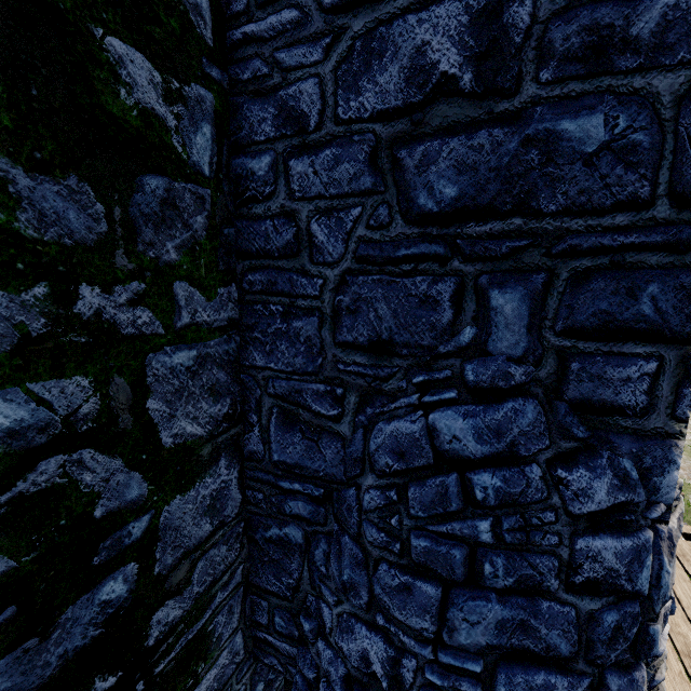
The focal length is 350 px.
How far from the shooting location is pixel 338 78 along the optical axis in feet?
7.13

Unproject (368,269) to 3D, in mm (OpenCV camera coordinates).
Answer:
(153, -503, 2283)

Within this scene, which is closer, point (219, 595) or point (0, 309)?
point (0, 309)

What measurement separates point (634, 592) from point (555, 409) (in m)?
1.04

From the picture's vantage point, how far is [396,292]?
87.8 inches

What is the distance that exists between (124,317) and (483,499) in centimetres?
225

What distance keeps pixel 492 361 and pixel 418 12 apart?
2.02m

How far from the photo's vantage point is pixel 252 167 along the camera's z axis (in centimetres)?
253

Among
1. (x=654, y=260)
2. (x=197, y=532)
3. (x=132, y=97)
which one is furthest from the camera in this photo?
(x=197, y=532)

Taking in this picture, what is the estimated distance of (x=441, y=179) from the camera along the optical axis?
202 centimetres

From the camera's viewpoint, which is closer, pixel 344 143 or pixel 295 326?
pixel 344 143

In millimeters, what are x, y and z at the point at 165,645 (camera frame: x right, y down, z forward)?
(-1244, 2073, 2391)

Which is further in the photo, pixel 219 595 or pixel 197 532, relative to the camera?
pixel 219 595

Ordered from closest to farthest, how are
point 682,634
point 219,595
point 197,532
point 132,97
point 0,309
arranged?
point 0,309 → point 132,97 → point 197,532 → point 219,595 → point 682,634

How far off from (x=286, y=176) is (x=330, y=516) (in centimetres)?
257

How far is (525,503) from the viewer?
1.90 metres

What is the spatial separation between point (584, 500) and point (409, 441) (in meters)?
0.96

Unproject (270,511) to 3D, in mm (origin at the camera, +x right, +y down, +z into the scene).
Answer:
(-646, 1426, 2973)

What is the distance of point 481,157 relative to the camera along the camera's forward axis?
6.30 feet

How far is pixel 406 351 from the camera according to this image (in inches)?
89.1

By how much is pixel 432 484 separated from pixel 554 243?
59.6 inches

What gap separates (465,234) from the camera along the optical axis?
2.01m

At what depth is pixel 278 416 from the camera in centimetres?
278
